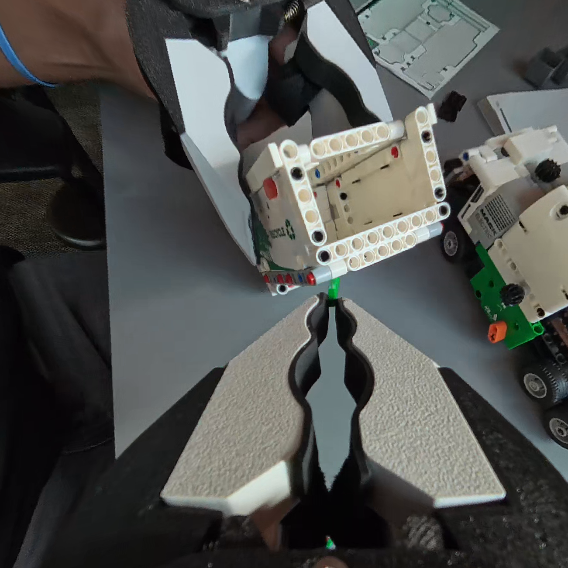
camera-nearest of point (301, 342) and the truck chassis near (552, 272): point (301, 342)
the grey table near (171, 199) z distance from camera: 28.6 centimetres
point (251, 236) depth (from camera): 18.1 centimetres
